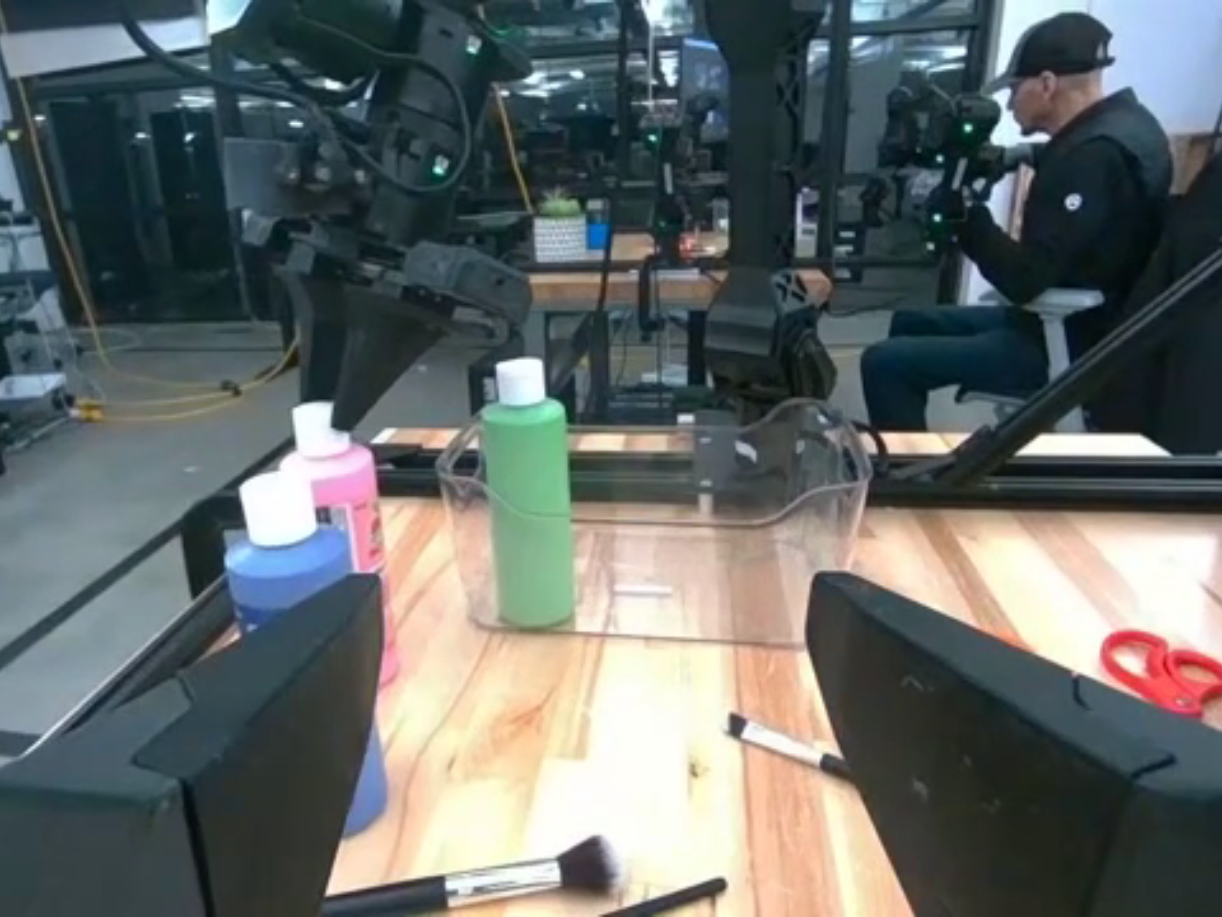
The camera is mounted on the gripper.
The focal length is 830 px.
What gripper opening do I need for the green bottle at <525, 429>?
4.5 centimeters

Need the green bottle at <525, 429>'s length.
16.6 centimeters

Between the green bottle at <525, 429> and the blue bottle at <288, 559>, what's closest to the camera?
the blue bottle

